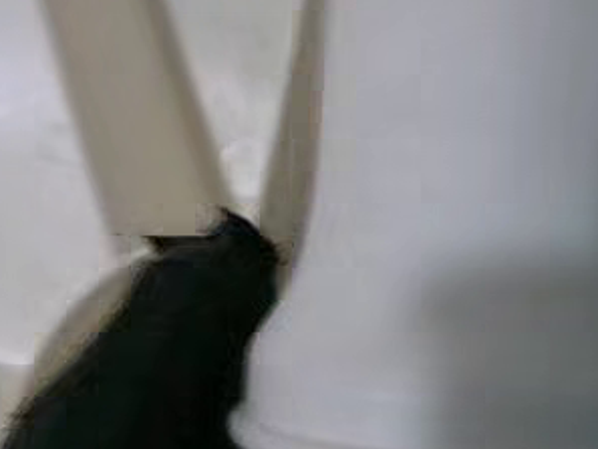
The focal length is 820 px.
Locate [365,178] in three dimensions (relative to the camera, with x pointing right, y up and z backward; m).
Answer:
(0.006, 0.004, -0.069)

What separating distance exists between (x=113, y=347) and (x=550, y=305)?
0.037m

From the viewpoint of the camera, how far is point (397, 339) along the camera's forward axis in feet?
0.204

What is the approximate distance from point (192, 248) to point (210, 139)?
0.081m

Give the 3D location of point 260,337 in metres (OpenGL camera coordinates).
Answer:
(-0.003, -0.010, -0.073)

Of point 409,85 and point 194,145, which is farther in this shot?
point 194,145

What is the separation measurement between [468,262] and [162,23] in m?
0.120

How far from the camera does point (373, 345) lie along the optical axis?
0.206 feet

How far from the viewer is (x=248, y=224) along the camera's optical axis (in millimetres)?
83

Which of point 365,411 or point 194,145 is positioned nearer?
point 365,411

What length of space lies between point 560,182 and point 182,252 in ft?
0.124

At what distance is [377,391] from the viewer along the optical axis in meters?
0.061

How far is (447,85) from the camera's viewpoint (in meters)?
0.067

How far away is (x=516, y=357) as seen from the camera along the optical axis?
0.195 feet

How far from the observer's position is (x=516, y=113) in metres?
0.064

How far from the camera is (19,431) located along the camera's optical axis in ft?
0.229

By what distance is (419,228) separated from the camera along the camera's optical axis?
64mm

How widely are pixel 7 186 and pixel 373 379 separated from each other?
0.139m

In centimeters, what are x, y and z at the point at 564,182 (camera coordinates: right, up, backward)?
(2.1, 0.3, -6.2)

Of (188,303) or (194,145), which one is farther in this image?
(194,145)
